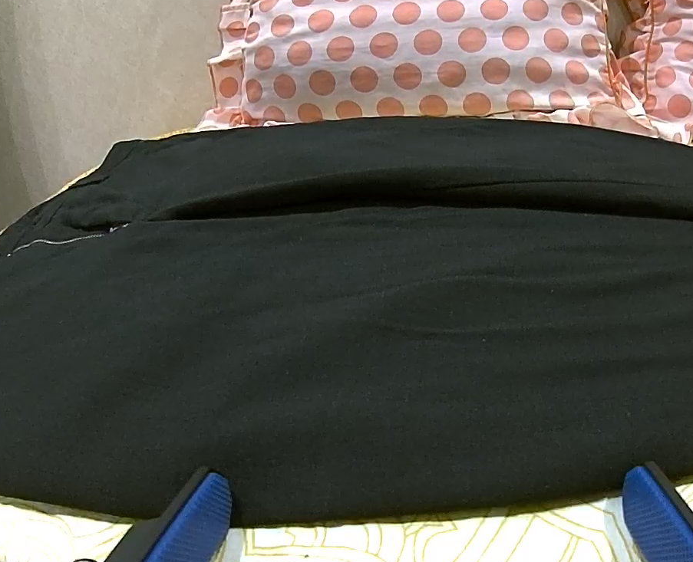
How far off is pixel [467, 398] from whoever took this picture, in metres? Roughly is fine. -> 0.13
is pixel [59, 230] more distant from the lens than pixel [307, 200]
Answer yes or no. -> yes
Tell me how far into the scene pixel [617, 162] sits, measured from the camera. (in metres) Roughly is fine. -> 0.26
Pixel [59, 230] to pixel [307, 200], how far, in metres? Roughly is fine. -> 0.21
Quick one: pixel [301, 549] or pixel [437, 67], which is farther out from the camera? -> pixel [437, 67]
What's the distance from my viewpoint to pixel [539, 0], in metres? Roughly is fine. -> 0.40
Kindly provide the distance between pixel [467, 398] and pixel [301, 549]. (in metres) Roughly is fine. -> 0.06
